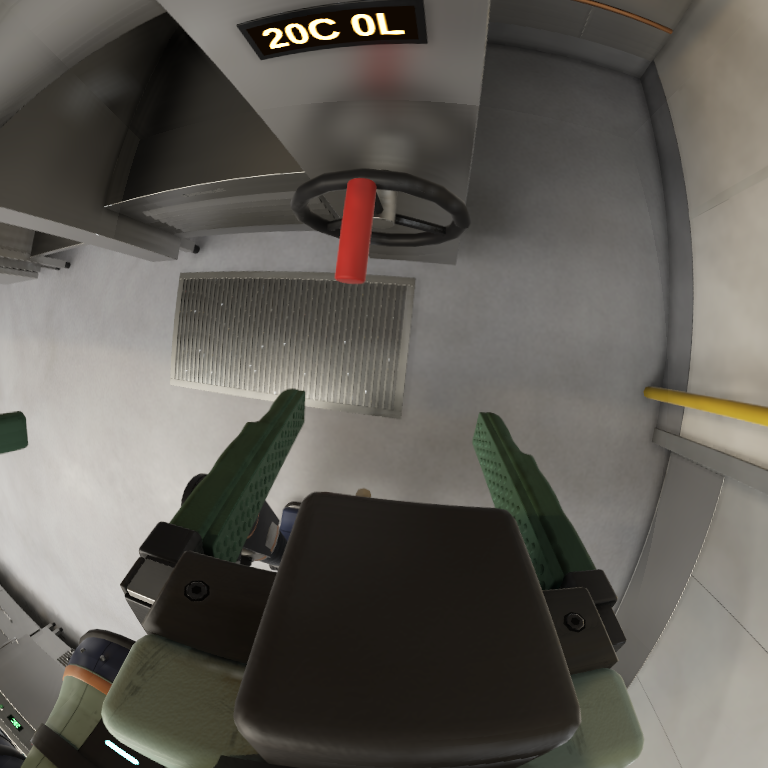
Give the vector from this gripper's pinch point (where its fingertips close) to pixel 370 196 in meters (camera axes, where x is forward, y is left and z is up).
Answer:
(0.089, 0.014, 0.162)

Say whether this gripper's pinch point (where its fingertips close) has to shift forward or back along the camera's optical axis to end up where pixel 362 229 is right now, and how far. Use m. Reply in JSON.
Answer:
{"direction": "forward", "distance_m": 0.090}

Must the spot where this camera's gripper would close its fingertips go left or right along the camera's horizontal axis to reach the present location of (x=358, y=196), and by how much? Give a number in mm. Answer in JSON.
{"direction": "left", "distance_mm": 23}

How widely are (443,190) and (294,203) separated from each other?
0.467 feet

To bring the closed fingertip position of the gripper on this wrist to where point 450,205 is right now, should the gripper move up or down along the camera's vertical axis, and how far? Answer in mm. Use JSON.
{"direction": "up", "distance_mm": 172}

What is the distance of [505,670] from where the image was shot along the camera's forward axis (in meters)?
0.025

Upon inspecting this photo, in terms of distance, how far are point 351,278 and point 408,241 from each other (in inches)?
7.47

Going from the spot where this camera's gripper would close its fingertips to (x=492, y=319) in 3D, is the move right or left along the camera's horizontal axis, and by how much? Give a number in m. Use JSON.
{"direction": "right", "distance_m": 0.252}

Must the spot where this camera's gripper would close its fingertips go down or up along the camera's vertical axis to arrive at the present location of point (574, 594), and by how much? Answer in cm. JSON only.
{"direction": "down", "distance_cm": 2.6}

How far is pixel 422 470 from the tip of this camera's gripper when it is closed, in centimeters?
73.4

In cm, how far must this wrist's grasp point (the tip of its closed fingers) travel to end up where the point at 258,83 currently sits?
25.5

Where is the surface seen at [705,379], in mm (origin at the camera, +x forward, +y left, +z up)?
(577, -712, 10)

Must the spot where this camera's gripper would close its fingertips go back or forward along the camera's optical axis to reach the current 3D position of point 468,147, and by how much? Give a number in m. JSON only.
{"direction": "forward", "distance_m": 0.099}

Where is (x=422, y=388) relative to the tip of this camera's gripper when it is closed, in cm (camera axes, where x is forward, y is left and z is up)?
(68.6, -8.8, 0.5)

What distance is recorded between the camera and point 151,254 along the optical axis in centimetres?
73.0

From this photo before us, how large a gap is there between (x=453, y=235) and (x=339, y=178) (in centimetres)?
15.0

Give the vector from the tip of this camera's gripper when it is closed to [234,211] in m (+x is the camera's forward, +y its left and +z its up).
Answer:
(0.444, 0.297, 0.354)

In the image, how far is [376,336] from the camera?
85.7cm

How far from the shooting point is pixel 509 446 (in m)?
0.134

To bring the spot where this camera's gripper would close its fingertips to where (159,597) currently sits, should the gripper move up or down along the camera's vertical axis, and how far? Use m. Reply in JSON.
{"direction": "down", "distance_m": 0.020}
